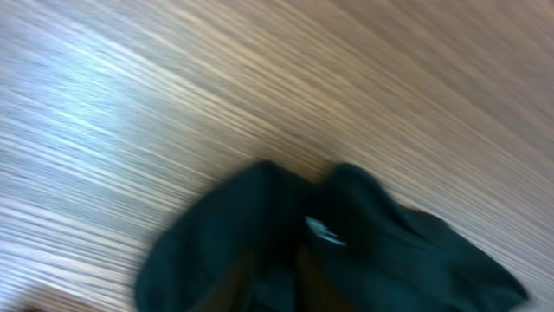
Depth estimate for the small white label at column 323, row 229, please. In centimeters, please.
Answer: Approx. 14.0 centimeters.
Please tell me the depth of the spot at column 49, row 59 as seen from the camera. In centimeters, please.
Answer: Approx. 10.8 centimeters.
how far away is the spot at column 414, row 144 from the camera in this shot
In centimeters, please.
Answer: Approx. 16.0 centimeters.
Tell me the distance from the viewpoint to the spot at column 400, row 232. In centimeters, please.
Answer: Approx. 15.2 centimeters.
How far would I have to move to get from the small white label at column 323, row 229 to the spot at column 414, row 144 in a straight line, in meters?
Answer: Approx. 0.073 meters.
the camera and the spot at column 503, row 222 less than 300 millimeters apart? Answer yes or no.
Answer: Yes.
